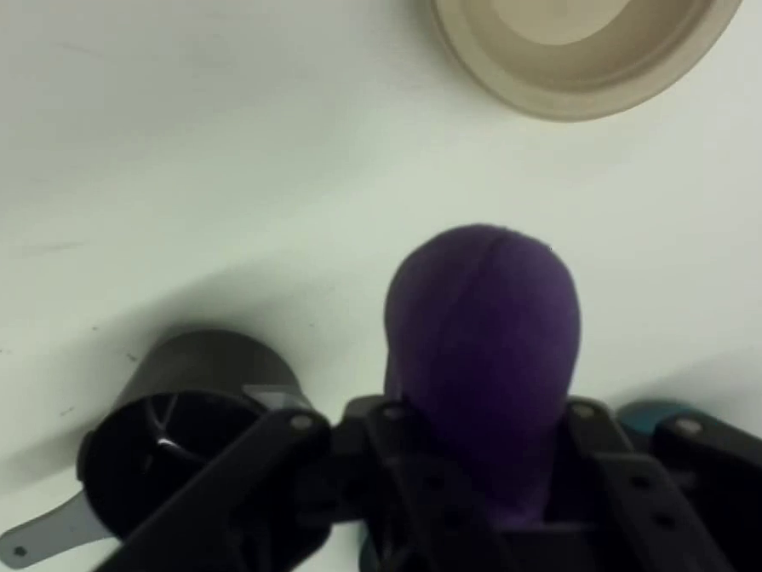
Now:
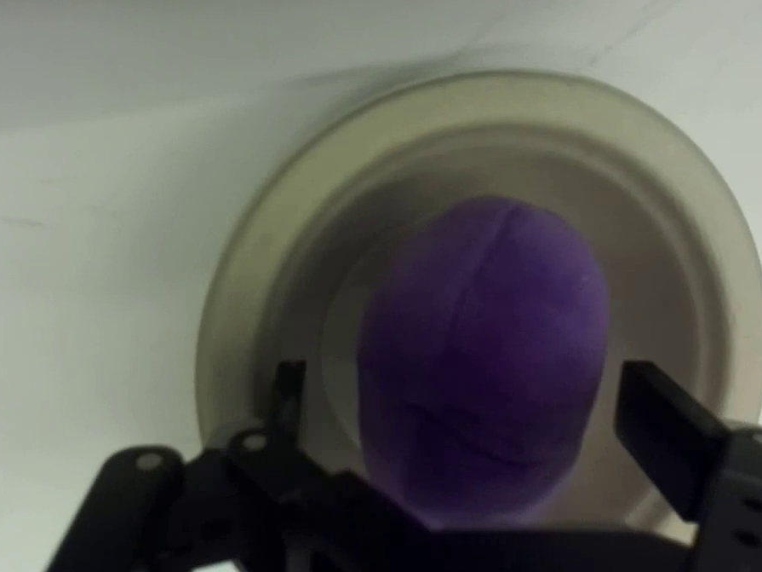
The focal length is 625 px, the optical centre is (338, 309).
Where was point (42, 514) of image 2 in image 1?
[344, 149]
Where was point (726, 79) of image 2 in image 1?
out of view
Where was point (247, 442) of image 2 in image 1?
on the gripper
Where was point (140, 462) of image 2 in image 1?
on the gripper
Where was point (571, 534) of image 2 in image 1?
on the gripper
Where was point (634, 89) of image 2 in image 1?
out of view
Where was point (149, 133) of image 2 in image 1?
out of view
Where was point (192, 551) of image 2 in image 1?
on the gripper
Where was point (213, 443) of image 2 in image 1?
on the gripper
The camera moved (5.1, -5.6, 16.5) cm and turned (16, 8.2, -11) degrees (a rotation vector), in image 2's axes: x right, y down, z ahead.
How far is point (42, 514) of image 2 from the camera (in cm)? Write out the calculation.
In image 1: (344, 149)
Lens distortion: small
With the camera's turn undone = (344, 149) rotated by (-16, -8.2, 11) degrees = (268, 321)
Shift in x = 268 - 42 = 226 px
Pixels from centre = 268 - 338 = -70 px
Depth = (focal length * move right - pixels from centre * move ahead) / shift = (625 * 5.1 - (-70) * 16.5) / 226 = (3187.5 - (-1155)) / 226 = 4342.5 / 226 = 19.2 cm
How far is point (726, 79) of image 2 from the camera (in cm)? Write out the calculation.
In image 1: out of view, so can't triangulate
Depth ≈ 20.2 cm
